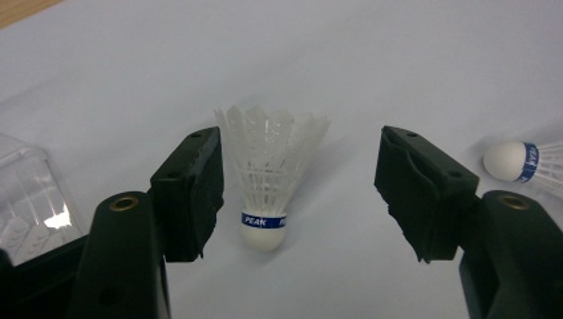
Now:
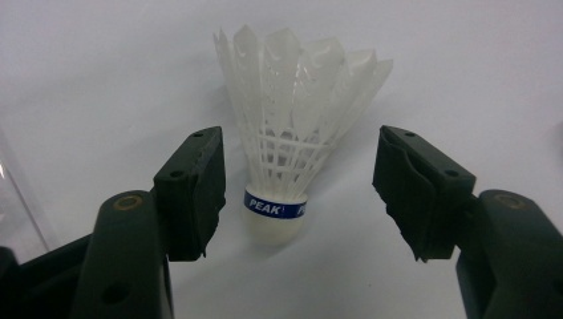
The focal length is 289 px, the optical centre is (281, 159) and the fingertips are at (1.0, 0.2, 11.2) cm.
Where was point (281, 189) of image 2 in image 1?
[266, 208]
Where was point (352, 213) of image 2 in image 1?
[325, 227]
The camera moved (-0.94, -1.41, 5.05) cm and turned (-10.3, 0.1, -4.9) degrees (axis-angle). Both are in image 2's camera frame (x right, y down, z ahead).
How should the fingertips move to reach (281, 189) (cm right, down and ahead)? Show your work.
In image 1: (266, 208)
Lens distortion: small
With the camera's turn undone = (266, 208) rotated by (10.3, -0.1, 4.9) degrees = (264, 154)
Parallax in y = 154 - 189 = -35 px
Pixels from centre = 154 - 159 = -5 px
Depth = (focal length * move down - pixels from centre * move ahead) / parallax = (289 * (-1.41) - (-5) * 5.05) / (-35) = (-407.49 - (-25.25)) / (-35) = -382.24 / (-35) = 10.9 cm
Right of the camera = (x - centre x) * depth / focal length = (281 - 281) * 10.9 / 289 = 0.0 cm
Down from the camera = (y - centre y) * depth / focal length = (189 - 159) * 10.9 / 289 = 1.1 cm
Offset = (right, down, depth) - fingertips = (0.0, 1.1, 10.9) - (1.0, 0.2, 11.2) = (-1.0, 0.9, -0.3) cm
Would the fingertips close on that exact spot? yes
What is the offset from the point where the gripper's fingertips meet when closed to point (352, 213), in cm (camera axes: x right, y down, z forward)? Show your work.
In image 1: (325, 227)
Lens distortion: small
With the camera's turn undone = (325, 227) rotated by (10.3, -0.1, 4.9) degrees = (320, 177)
Parallax in y = 177 - 213 = -36 px
Pixels from centre = 177 - 159 = 18 px
Depth = (focal length * move down - pixels from centre * move ahead) / parallax = (289 * (-1.41) - 18 * 5.05) / (-36) = (-407.49 - 90.9) / (-36) = -498.39 / (-36) = 13.8 cm
Right of the camera = (x - centre x) * depth / focal length = (352 - 281) * 13.8 / 289 = 3.4 cm
Down from the camera = (y - centre y) * depth / focal length = (213 - 159) * 13.8 / 289 = 2.6 cm
Offset = (right, down, depth) - fingertips = (3.4, 2.6, 13.8) - (1.0, 0.2, 11.2) = (2.4, 2.4, 2.6) cm
Would the fingertips close on that exact spot? no
